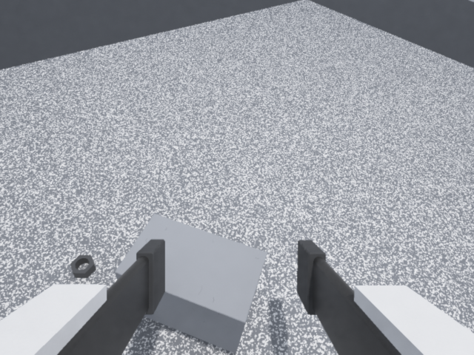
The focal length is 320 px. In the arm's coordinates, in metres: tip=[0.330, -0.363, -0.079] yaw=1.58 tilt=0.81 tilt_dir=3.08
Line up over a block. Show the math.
Block: at (202, 281)
Going straight down, the gripper lands at: (229, 277)
Gap right in the image ~ -0.013 m
Gap up in the image ~ -0.003 m
Image right, in the arm's axes = (cos(yaw), sin(yaw)) = (cos(1.58), sin(1.58)) = (-0.009, 1.000)
Image up, in the arm's axes = (-sin(yaw), cos(yaw)) = (-1.000, -0.009)
Move = gap right * image right + gap up * image up = -0.013 * (-0.009, 1.000) + (-0.003) * (-1.000, -0.009) = (0.003, -0.013) m
Target = tip + move = (0.330, -0.363) + (0.003, -0.013) = (0.333, -0.376) m
Length of the move = sqrt(0.003**2 + (-0.013)**2) = 0.013 m
Already lined up (within 0.02 m)? 0.013 < 0.02, so yes
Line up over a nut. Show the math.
Nut: at (80, 262)
Going straight down, the gripper lands at: (229, 277)
Gap right in the image ~ -0.095 m
Gap up in the image ~ 0.030 m
Image right, in the arm's axes = (cos(yaw), sin(yaw)) = (cos(1.58), sin(1.58)) = (-0.009, 1.000)
Image up, in the arm's axes = (-sin(yaw), cos(yaw)) = (-1.000, -0.009)
Move = gap right * image right + gap up * image up = -0.095 * (-0.009, 1.000) + 0.030 * (-1.000, -0.009) = (-0.029, -0.095) m
Target = tip + move = (0.330, -0.363) + (-0.029, -0.095) = (0.301, -0.458) m
Length of the move = sqrt((-0.029)**2 + (-0.095)**2) = 0.099 m
Already lined up (within 0.02 m)? 0.099 >= 0.02, so no
